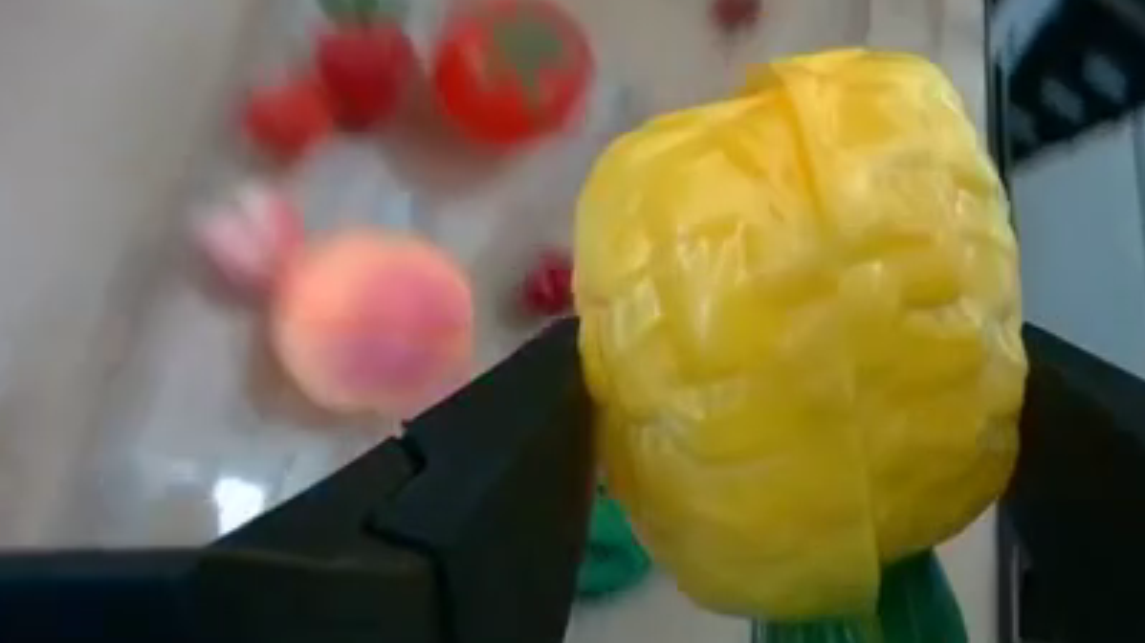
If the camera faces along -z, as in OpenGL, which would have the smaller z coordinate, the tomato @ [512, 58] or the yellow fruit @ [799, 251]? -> the tomato
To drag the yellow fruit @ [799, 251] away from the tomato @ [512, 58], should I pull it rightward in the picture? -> yes
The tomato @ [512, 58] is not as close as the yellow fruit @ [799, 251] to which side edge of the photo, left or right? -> right
